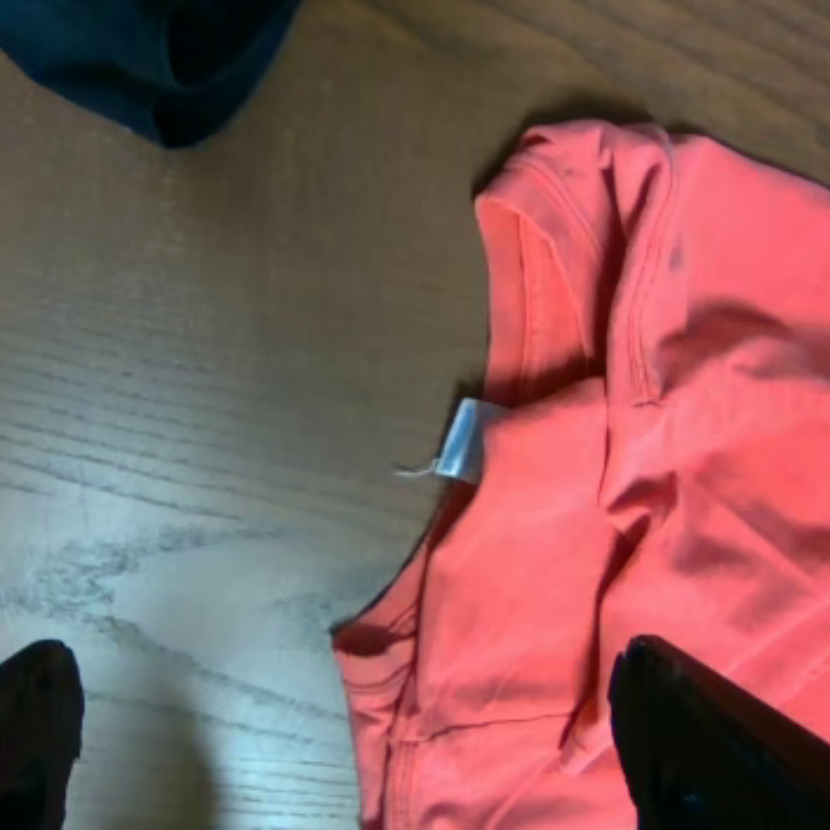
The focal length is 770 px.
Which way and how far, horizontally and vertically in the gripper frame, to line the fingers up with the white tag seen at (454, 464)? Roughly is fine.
Right 41 millimetres, then down 78 millimetres
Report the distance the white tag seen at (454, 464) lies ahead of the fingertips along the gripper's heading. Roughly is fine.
Approx. 186 millimetres
